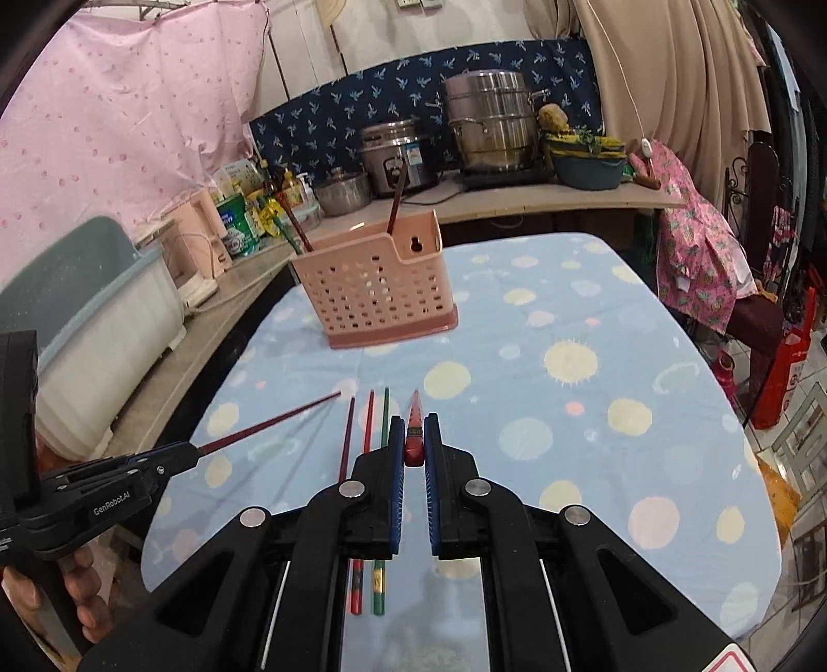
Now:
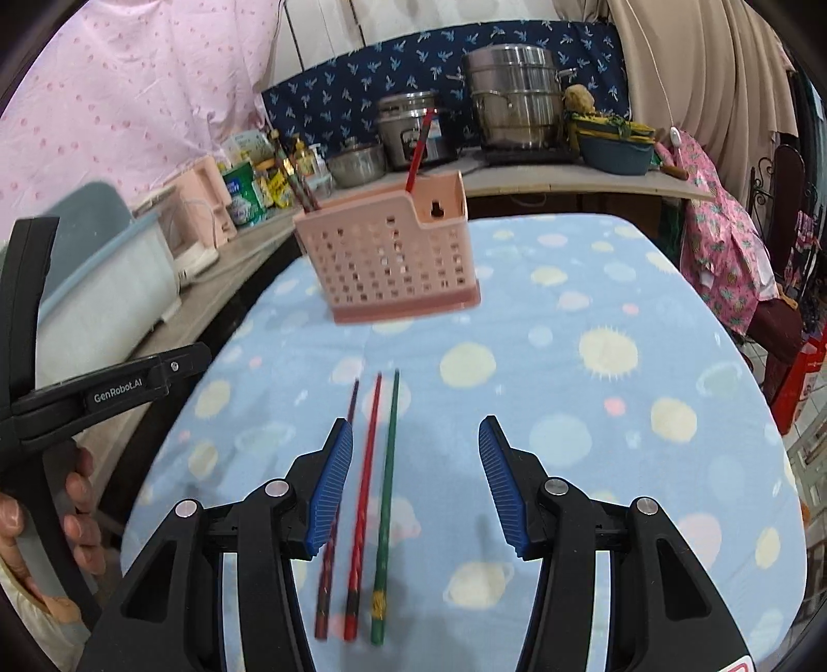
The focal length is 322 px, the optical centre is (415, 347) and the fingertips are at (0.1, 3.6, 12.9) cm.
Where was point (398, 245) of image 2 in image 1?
[383, 279]
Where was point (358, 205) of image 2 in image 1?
[346, 245]
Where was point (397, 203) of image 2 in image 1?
[380, 243]
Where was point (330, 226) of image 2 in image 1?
[322, 265]
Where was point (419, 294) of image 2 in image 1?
[403, 320]
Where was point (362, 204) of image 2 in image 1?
[349, 245]
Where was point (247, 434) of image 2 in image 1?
[258, 448]
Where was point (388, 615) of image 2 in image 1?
[386, 588]
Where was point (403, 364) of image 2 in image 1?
[392, 382]
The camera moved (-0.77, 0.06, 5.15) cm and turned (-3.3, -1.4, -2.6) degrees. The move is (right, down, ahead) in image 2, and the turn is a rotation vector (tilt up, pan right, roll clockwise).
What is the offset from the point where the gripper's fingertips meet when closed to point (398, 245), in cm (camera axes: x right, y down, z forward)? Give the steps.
In image 1: (383, 279)
Lens distortion: too large to triangulate
Depth by eye ≈ 32.5 cm
Right of the camera ≈ -1.8 cm
Down from the camera ≈ -10.7 cm
From the fingertips = (right, down, depth) - fingertips = (-1.8, -10.7, 32.5) - (0.1, 3.6, 12.9) = (-1.9, -14.3, 19.6) cm
If I closed now, would that point be between the fingertips? no
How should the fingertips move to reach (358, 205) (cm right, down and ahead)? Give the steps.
In image 1: (346, 245)
Lens distortion: too large to triangulate
Depth by eye ≈ 29.0 cm
Right of the camera ≈ -5.6 cm
Down from the camera ≈ -13.9 cm
From the fingertips = (right, down, depth) - fingertips = (-5.6, -13.9, 29.0) - (0.1, 3.6, 12.9) = (-5.7, -17.5, 16.1) cm
If I closed now, would that point be between the fingertips? no
